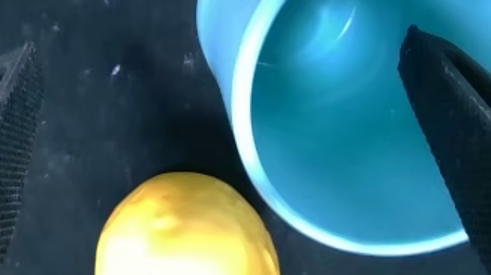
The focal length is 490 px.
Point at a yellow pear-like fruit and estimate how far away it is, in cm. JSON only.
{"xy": [186, 257], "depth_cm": 16.1}
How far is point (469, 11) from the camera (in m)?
0.129
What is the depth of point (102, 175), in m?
0.201
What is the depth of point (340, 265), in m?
0.232
